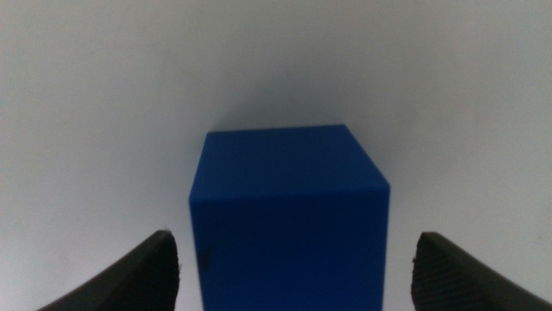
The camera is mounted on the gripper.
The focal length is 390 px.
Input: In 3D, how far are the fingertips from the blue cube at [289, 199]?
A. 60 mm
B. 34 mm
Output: B
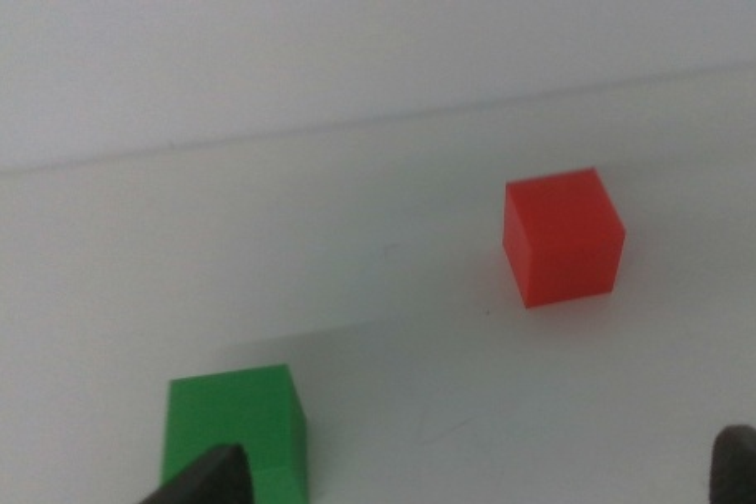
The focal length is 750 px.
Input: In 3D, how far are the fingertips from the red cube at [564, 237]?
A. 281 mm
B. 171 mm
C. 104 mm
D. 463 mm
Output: A
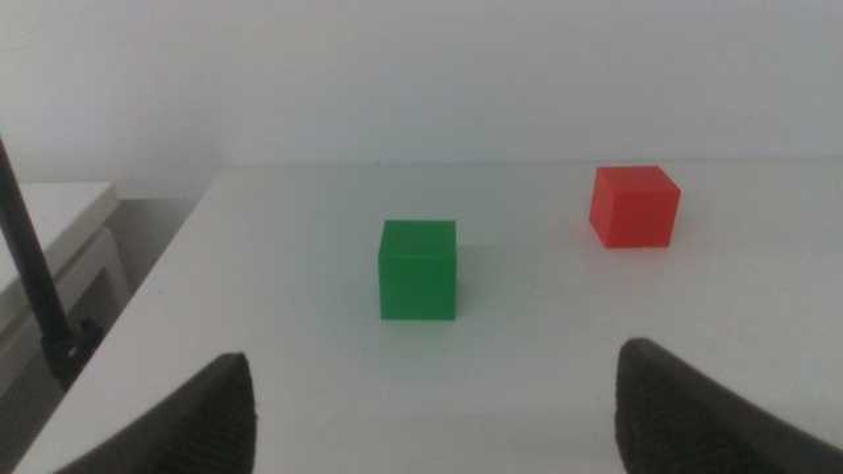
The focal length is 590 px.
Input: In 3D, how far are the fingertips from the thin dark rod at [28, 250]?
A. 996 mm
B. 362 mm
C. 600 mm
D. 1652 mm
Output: B
